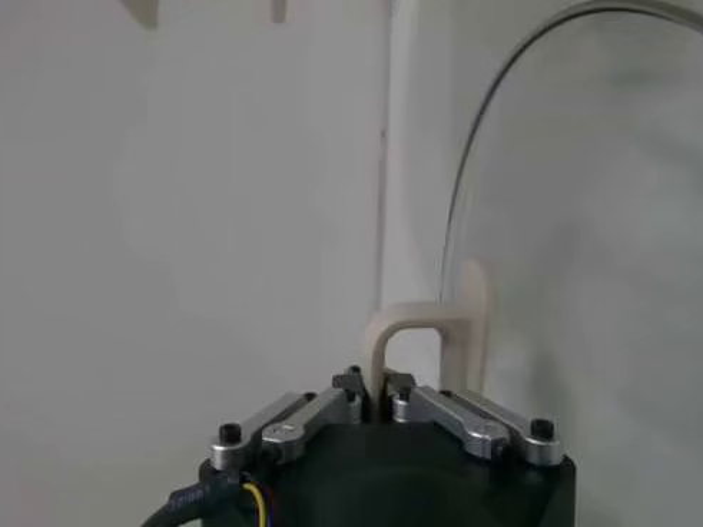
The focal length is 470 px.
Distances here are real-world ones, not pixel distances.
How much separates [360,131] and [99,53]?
0.908 ft

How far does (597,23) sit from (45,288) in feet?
1.771

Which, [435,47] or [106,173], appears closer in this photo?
[435,47]

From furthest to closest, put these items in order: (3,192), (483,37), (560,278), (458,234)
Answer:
(3,192), (458,234), (483,37), (560,278)

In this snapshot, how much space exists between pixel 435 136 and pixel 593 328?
22.3cm

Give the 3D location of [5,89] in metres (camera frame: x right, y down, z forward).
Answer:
(-0.340, -0.170, 0.454)

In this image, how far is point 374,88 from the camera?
0.525m

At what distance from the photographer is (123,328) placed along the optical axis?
0.520 m

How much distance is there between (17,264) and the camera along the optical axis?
48.6 centimetres

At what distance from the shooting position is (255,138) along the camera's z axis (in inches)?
20.12

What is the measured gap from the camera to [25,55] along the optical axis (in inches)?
17.79

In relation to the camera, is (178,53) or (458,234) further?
(178,53)

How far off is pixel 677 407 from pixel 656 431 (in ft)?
0.047

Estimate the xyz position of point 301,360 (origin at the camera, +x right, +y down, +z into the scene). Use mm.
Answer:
(-61, 117, 569)

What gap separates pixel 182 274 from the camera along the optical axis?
0.522 metres

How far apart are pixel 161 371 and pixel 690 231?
0.525 meters

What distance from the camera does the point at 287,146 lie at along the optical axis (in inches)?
20.46

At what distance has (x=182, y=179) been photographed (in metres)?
0.503

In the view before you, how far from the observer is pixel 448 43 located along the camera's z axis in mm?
344

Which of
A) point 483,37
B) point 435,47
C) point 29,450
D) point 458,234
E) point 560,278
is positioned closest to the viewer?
point 560,278

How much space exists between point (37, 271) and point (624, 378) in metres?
0.539

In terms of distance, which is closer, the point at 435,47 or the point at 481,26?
the point at 481,26

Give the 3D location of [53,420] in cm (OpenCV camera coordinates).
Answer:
(-33.9, 17.8, 52.4)
